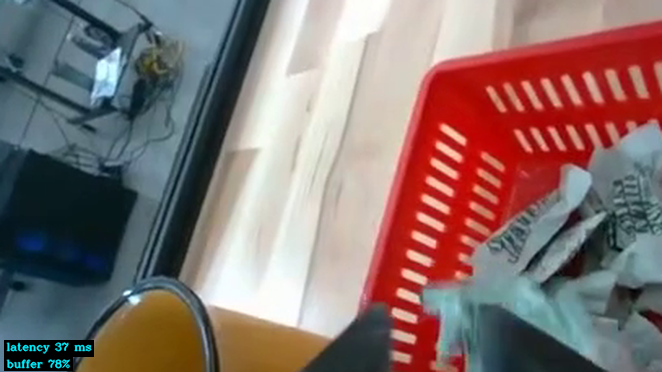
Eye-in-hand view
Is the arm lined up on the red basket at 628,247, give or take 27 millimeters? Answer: no
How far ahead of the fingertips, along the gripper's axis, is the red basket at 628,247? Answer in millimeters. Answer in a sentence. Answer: Looking down the gripper's axis, the fingertips are behind the red basket at 628,247 by 53 millimeters.
